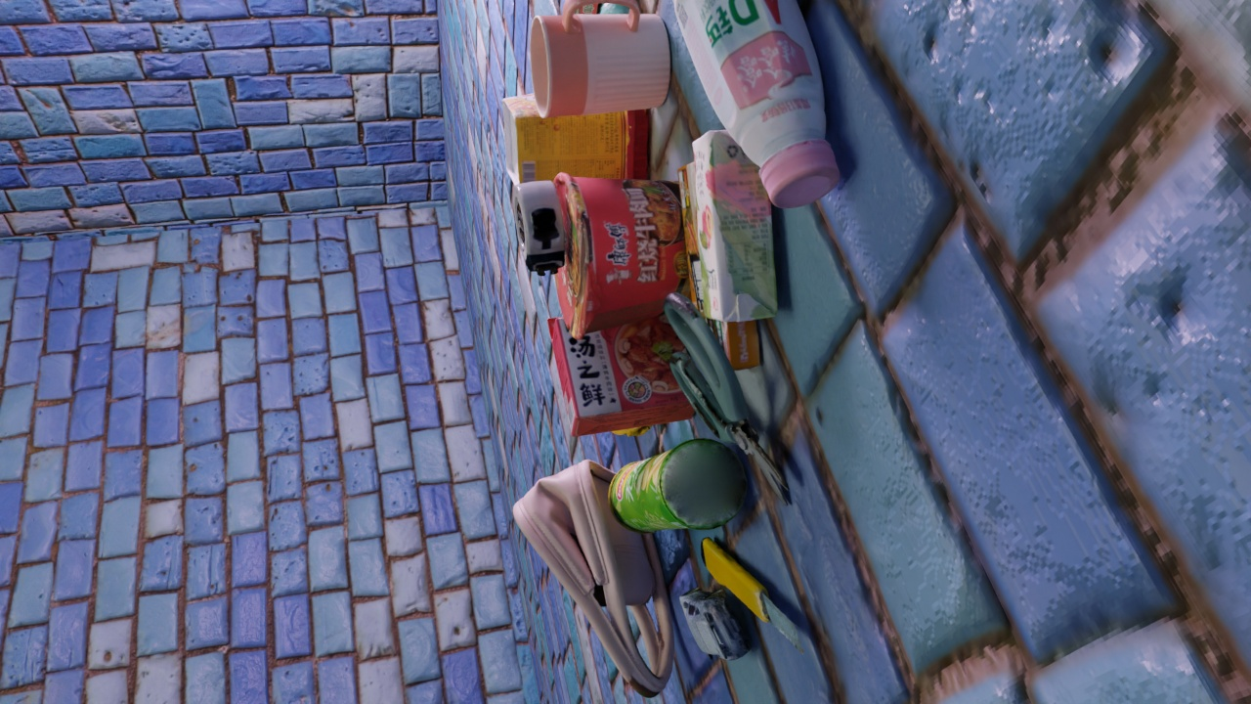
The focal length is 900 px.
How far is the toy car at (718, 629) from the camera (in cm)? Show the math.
Edges: (696, 588), (732, 660)
Actual size ≈ 6.9 cm
Size in the image = √((732 - 696)² + (660 - 588)²) = 80 px
Depth = focal length · actual size / size in the image = 900 · 6.9 / 80 = 77.6 cm
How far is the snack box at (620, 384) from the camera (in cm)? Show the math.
Edges: (558, 404), (690, 404)
Actual size ≈ 12.0 cm
Size in the image = 690 - 558 = 132 px
Depth = focal length · actual size / size in the image = 900 · 12.0 / 132 = 81.8 cm
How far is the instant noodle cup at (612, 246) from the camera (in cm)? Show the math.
Edges: (578, 177), (578, 340)
Actual size ≈ 13.7 cm
Size in the image = 340 - 177 = 163 px
Depth = focal length · actual size / size in the image = 900 · 13.7 / 163 = 75.6 cm
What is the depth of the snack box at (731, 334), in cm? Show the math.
Edges: (677, 168), (757, 367)
Actual size ≈ 15.9 cm
Size in the image = √((757 - 677)² + (367 - 168)²) = 214 px
Depth = focal length · actual size / size in the image = 900 · 15.9 / 214 = 66.9 cm
